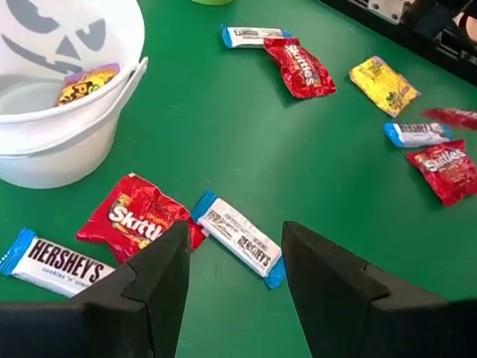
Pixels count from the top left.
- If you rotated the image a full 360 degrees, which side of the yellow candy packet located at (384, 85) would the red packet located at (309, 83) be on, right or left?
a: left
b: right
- a
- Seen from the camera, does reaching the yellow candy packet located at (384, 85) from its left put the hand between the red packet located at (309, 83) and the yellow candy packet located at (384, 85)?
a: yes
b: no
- a
